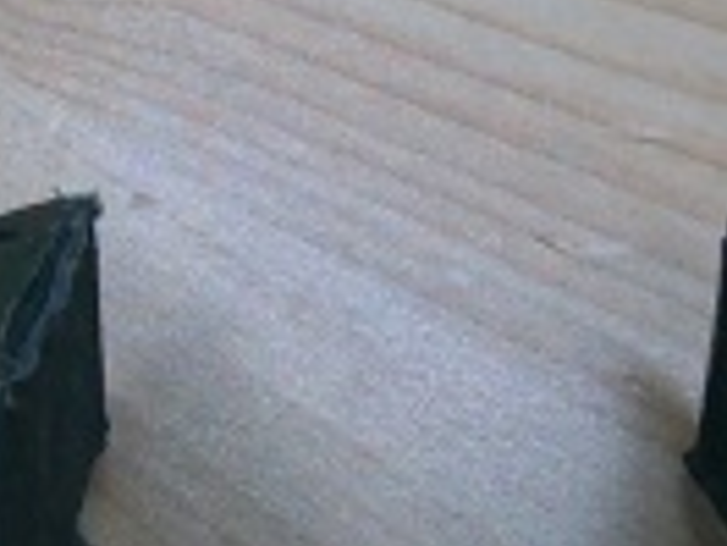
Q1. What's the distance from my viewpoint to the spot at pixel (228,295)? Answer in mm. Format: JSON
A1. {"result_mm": 115}

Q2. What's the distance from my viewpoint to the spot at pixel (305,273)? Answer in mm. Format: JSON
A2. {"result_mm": 117}

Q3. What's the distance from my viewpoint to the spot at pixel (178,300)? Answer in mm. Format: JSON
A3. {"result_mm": 114}

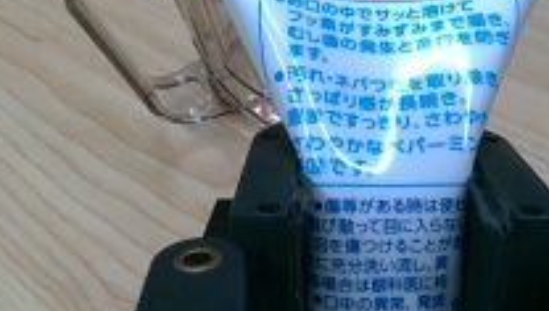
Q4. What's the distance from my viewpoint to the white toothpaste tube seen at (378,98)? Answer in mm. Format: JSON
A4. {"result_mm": 84}

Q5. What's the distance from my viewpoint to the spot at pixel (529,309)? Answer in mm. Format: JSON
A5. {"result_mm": 74}

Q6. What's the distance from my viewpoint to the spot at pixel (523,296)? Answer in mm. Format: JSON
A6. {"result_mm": 74}

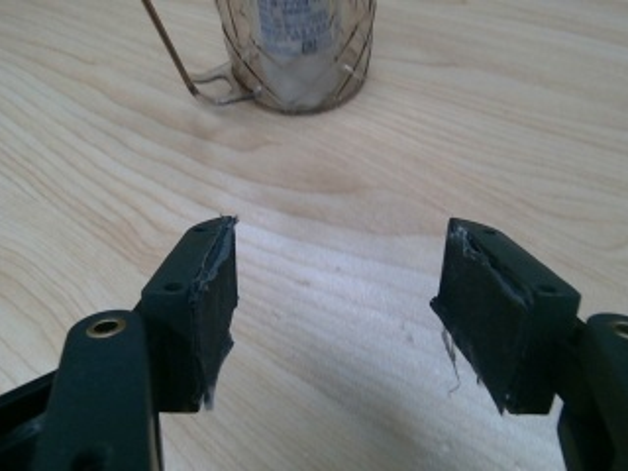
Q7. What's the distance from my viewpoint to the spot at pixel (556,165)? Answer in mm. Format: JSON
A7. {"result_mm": 184}

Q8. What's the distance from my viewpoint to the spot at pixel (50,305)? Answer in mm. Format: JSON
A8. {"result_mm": 161}

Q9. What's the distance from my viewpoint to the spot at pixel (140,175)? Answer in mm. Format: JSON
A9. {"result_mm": 196}

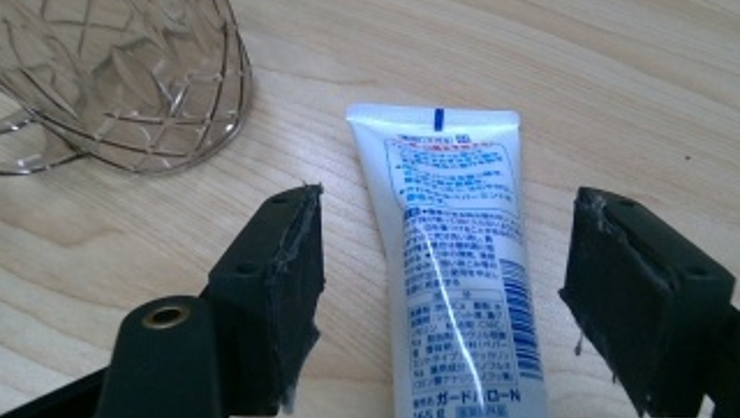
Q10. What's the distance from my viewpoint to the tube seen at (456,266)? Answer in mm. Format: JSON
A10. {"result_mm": 130}

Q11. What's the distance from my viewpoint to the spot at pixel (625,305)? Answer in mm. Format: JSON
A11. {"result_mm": 80}

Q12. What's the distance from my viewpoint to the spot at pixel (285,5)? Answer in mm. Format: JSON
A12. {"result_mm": 218}

